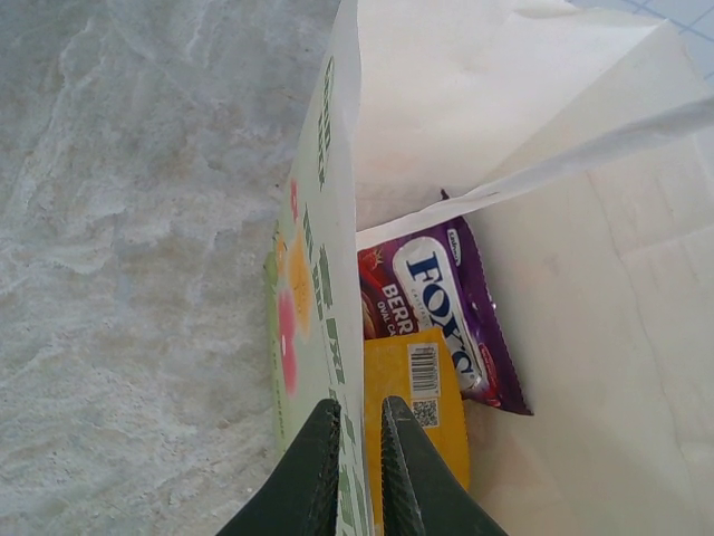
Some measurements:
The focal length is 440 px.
Prompt: What's the fingertip-to-target distance if the target is the orange packet near column 409, row 367? Round it.
Response: Distance from the fingertips to the orange packet near column 409, row 367: 6 inches.

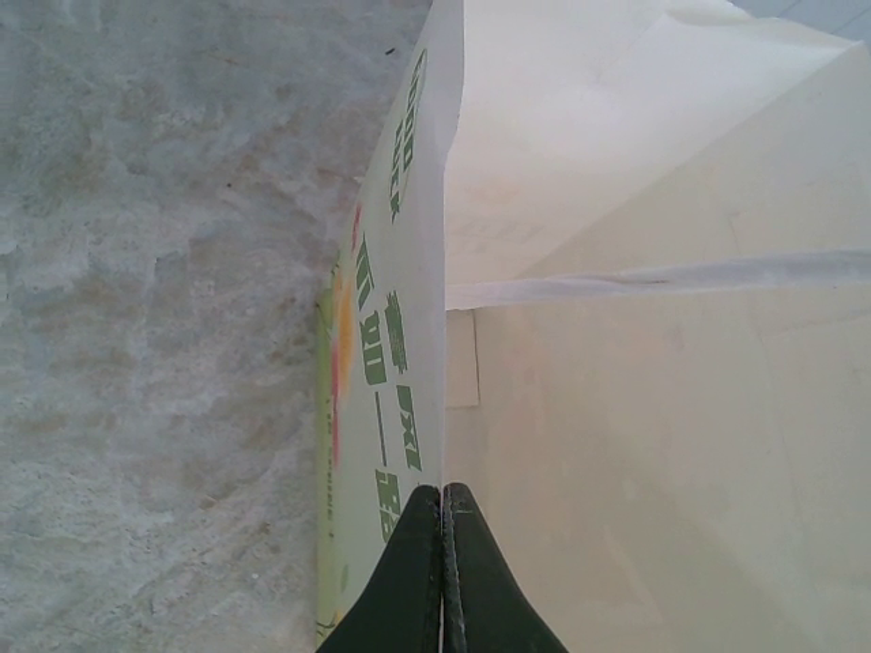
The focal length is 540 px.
Prompt: What's the fingertip-to-target distance if the target is the paper bag near column 636, row 227? Round it.
Response: Distance from the fingertips to the paper bag near column 636, row 227: 7 inches.

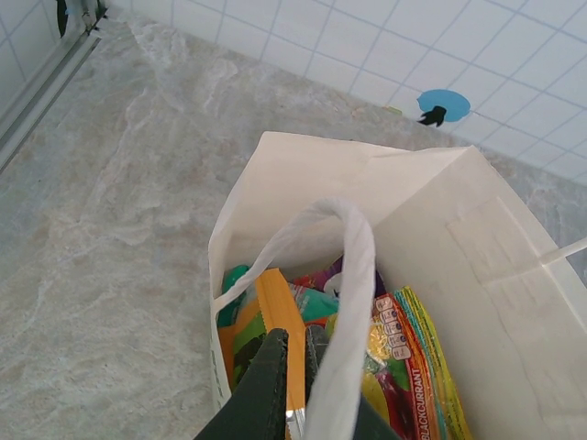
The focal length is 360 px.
Prompt: What's the fingertip-to-target distance if the target is the paper bag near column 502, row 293? Round it.
Response: Distance from the fingertips to the paper bag: 6 inches.

